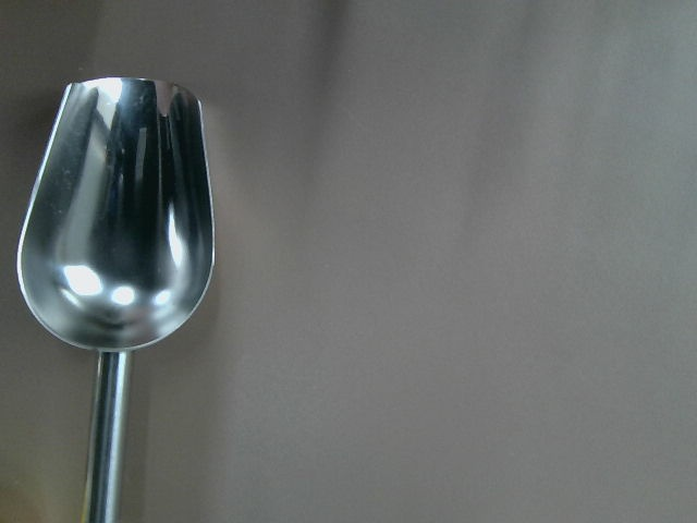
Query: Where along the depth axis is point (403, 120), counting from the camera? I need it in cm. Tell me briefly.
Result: The camera is separated from point (403, 120) by 29.4 cm.
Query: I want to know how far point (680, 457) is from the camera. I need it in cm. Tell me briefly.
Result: The z-distance from the camera to point (680, 457) is 33.4 cm.
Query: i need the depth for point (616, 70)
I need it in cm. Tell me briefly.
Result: Point (616, 70) is at a depth of 29.8 cm.
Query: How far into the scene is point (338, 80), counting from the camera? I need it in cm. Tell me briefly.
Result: From the lens, point (338, 80) is about 28.9 cm away.
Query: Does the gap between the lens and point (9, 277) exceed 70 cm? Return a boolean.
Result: False
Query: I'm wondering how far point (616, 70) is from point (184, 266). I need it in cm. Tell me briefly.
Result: Between point (184, 266) and point (616, 70), the distance is 27.4 cm.
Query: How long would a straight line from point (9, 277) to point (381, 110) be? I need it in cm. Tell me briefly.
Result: Going straight from point (9, 277) to point (381, 110) covers 23.8 cm.
